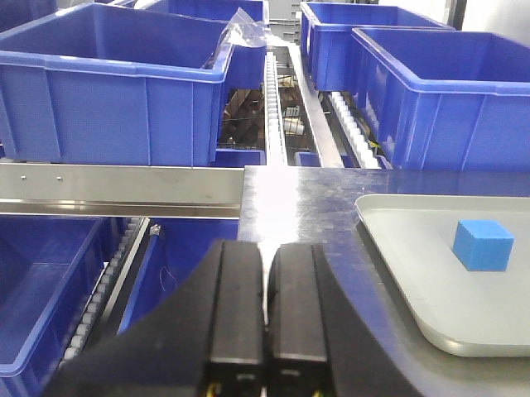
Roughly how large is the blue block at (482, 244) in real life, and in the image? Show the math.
Physical size ≈ 4.7 cm
Endpoints: (482, 271), (483, 220)
Apparent size = √((483 − 482)² + (271 − 220)²) = 51 px
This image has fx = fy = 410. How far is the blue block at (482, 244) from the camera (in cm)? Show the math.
Depth = focal length × physical size ÷ apparent size = 410 × 4.7 ÷ 51 = 37.8 cm
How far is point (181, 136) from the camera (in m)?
0.608
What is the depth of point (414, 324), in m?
0.322
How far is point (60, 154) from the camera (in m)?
0.619
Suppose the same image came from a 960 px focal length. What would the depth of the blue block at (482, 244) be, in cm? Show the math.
Depth = focal length × physical size ÷ apparent size = 960 × 4.7 ÷ 51 = 88.5 cm
